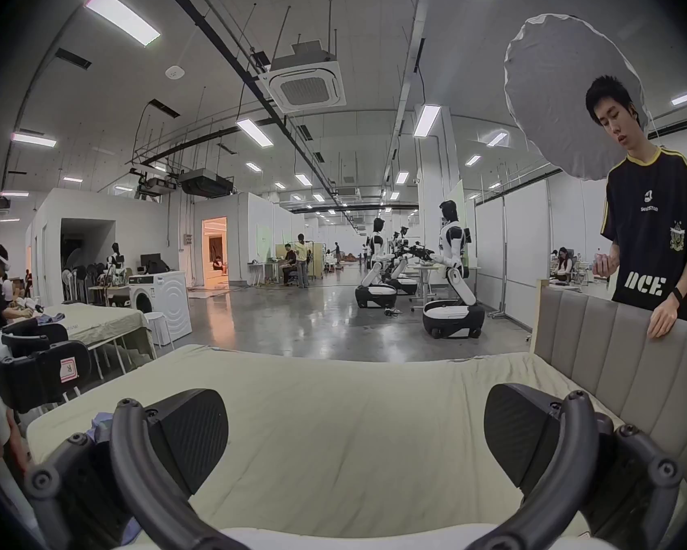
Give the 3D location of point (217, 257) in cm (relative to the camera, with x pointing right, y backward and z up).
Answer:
(-450.7, -752.7, 63.4)

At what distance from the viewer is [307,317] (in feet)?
11.875

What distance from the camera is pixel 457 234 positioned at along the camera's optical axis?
7.267 feet

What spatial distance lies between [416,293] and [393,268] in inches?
32.13

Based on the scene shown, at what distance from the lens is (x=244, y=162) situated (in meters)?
8.130

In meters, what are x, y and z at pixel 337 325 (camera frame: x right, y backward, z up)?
(-0.090, -3.166, -0.708)

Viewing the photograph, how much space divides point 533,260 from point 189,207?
9.257 meters

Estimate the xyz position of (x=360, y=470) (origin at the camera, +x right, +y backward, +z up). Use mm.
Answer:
(36, -418, -461)

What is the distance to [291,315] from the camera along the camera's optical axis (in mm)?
3769

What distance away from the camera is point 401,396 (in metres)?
0.728

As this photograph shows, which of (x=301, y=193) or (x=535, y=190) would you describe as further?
(x=301, y=193)

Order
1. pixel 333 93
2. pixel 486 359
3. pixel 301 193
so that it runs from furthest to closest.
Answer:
1. pixel 301 193
2. pixel 333 93
3. pixel 486 359

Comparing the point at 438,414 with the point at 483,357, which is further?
the point at 483,357

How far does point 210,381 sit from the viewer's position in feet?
2.653

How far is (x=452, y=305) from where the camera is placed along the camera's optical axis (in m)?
2.505

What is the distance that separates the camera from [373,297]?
3.876m

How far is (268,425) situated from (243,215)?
7.519m

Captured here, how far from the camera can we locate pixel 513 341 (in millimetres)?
2030

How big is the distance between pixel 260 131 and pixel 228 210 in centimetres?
401.4

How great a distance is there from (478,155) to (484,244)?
6145mm

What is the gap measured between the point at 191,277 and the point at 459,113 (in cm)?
1021.9

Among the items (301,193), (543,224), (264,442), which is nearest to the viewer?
(264,442)

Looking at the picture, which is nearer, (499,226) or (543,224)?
(543,224)
